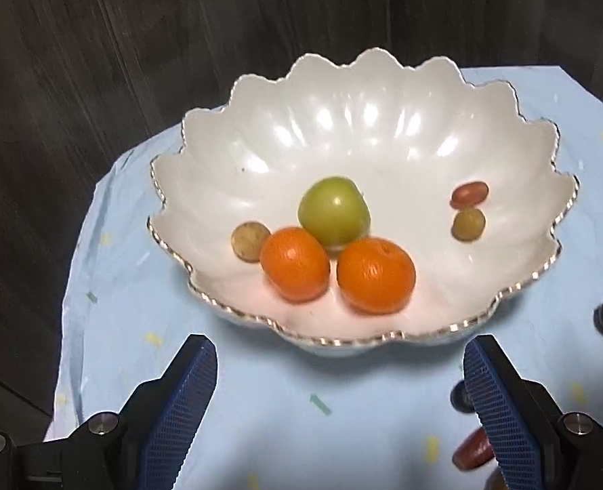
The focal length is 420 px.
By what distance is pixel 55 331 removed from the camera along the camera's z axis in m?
0.515

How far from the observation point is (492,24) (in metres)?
0.481

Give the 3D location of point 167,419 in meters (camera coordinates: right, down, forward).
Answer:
(-0.030, 0.038, 0.082)

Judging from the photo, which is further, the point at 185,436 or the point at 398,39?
the point at 398,39

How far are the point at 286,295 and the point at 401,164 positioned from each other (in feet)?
0.525

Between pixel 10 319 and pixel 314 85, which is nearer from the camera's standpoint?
pixel 314 85

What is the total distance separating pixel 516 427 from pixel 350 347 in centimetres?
10.3

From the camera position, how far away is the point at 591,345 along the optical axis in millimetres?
209

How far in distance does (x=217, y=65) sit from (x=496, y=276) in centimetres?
41.7

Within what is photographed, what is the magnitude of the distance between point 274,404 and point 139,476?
16.7cm

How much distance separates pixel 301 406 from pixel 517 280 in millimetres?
136

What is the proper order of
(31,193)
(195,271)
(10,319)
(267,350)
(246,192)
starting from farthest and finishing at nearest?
(10,319) → (31,193) → (246,192) → (267,350) → (195,271)

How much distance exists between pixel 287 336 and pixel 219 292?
0.181ft

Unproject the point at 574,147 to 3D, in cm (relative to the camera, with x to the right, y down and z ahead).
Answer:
(25.5, -9.2, 32.4)

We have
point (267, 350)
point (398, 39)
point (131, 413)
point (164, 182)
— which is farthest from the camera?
point (398, 39)

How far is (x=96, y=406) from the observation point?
0.760 ft

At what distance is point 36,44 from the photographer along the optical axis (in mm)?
322

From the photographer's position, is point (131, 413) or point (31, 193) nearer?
point (131, 413)

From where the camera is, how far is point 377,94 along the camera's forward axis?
0.349 metres

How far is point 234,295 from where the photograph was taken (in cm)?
23.5

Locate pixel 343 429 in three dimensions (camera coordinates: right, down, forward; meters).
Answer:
(0.021, 0.101, 0.211)

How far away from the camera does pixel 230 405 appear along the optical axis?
0.228 m

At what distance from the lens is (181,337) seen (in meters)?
0.260
